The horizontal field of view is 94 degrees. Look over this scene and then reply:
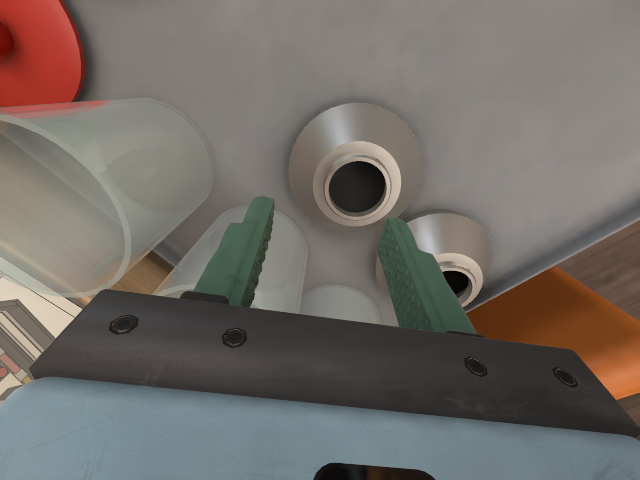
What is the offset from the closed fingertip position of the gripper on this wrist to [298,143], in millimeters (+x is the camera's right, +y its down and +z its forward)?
(-21, -67, 76)

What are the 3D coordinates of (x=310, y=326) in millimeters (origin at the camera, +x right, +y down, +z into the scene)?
(-2, 19, 64)

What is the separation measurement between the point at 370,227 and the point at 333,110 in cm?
9.5

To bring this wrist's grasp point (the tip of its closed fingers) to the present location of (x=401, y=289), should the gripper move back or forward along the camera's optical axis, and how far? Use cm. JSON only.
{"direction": "back", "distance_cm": 3.7}

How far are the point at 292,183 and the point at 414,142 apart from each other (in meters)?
0.100

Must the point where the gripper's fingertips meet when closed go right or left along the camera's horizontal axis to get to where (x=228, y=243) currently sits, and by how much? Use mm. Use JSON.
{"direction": "left", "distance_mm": 37}

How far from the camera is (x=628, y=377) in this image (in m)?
0.253

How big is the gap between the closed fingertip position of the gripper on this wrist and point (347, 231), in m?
0.104

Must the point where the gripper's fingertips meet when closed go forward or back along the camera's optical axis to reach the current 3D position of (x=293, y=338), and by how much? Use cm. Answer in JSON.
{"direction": "back", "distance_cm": 9.2}

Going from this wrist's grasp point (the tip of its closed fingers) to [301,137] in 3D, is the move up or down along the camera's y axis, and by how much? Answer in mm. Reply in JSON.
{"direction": "up", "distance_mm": 71}

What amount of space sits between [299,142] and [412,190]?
0.319 feet

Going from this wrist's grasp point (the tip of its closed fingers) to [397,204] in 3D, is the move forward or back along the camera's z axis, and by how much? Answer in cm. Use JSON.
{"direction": "forward", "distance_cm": 7.4}

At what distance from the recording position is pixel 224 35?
0.209 m

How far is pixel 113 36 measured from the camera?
0.696 feet

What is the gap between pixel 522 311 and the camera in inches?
14.16

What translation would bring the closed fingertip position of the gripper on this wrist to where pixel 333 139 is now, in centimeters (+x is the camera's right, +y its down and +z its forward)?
(0.5, -6.2, 5.4)

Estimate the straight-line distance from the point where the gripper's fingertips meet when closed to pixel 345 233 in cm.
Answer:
11.5

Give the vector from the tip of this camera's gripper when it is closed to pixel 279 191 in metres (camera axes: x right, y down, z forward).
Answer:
(-0.040, -0.035, 0.109)

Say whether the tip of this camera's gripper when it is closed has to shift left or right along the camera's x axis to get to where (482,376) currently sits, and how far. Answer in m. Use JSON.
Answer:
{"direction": "right", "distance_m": 0.029}

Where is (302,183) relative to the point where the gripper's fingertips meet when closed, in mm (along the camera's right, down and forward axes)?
(-18, -36, 76)
